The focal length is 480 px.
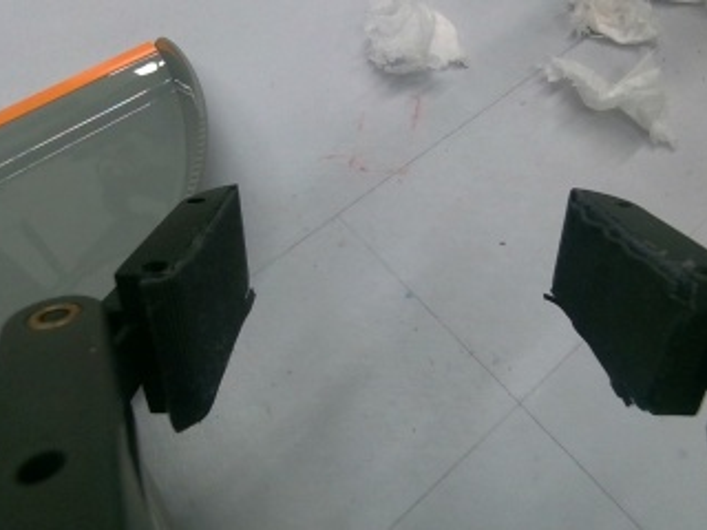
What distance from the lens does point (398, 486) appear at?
14.0 centimetres

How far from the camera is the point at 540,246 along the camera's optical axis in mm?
171

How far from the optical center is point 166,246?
86 mm

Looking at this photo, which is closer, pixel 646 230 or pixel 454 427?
pixel 646 230

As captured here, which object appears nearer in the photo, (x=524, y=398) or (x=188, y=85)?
(x=524, y=398)

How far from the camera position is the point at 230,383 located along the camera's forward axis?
6.23 inches

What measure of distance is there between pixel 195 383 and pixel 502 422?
3.92 inches

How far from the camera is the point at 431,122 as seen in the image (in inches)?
7.94

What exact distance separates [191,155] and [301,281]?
7.5 centimetres

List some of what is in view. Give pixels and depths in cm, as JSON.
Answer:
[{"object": "dustpan", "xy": [27, 199], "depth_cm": 19.9}]

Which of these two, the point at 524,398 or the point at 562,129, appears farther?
the point at 562,129

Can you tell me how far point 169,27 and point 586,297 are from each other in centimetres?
23.9

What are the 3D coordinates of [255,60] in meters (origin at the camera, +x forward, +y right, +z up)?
(0.228, -0.046, 0.096)

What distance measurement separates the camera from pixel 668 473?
134 mm

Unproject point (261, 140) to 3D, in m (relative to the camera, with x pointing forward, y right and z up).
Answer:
(0.205, -0.038, 0.053)

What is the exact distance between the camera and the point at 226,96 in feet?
0.717

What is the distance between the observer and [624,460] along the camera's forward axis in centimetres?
13.7

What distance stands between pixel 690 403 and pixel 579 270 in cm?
3.2
